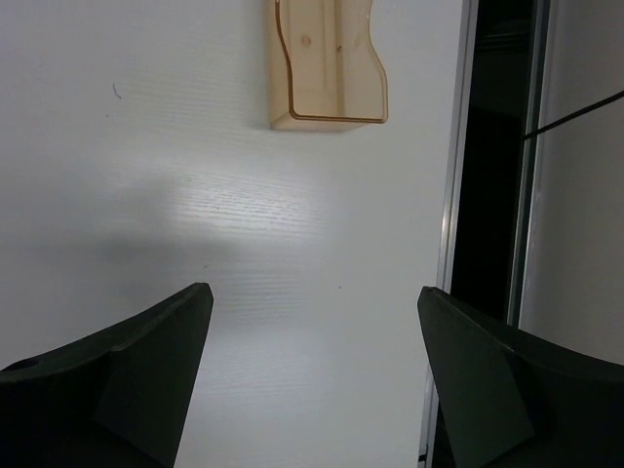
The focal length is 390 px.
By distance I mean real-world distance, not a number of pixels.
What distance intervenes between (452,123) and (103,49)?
12.77 inches

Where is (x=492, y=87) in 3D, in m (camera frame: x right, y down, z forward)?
(0.228, -0.199, 0.500)

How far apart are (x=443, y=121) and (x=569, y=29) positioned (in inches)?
11.23

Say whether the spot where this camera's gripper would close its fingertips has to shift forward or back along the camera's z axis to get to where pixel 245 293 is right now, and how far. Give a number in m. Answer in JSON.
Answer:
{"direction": "forward", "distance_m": 0.179}

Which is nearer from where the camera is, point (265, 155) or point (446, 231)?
point (265, 155)

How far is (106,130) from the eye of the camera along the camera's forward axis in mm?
276

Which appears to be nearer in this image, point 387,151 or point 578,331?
point 387,151

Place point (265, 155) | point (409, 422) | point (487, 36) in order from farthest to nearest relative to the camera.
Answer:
point (487, 36), point (409, 422), point (265, 155)

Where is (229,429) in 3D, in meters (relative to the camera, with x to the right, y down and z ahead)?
(-0.078, 0.167, 0.333)

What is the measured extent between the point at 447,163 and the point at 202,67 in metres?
0.253

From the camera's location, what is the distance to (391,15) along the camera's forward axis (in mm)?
359

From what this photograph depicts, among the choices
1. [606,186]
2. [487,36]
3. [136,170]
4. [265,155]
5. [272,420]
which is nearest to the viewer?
[136,170]

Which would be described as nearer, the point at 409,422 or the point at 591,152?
the point at 409,422

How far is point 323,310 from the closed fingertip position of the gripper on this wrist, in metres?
0.214

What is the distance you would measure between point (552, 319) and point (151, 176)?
515 millimetres

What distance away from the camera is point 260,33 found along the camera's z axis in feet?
1.028

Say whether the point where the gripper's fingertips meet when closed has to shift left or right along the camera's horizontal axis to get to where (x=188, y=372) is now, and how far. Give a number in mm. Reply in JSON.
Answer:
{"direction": "left", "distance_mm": 39}

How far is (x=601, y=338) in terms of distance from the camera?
1.488 feet

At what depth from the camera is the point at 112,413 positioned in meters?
0.078

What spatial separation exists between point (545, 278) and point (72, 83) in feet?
1.868

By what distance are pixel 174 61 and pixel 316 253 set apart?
0.193 m

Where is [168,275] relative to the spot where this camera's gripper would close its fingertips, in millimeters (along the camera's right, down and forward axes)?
(-116, 7, 153)

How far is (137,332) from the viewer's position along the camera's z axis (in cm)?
9.3

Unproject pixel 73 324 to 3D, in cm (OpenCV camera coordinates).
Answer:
(-18.1, 6.3, 27.9)

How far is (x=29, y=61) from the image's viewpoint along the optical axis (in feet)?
0.837

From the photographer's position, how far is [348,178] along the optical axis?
35.7cm

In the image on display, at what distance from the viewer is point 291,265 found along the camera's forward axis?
34.2 centimetres
